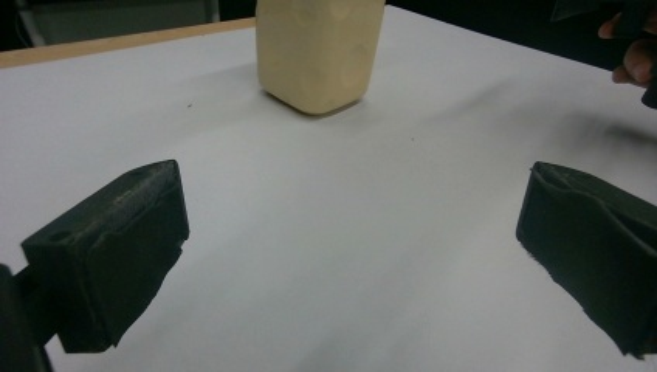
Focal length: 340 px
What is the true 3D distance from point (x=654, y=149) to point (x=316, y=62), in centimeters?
about 32.9 centimeters
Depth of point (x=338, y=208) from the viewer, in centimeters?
about 20.5 centimeters
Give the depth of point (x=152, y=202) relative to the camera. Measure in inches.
about 2.9 inches
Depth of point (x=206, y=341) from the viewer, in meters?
about 0.136 meters
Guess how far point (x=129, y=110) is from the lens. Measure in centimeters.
about 26.2 centimeters
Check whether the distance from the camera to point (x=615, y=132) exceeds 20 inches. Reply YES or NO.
NO
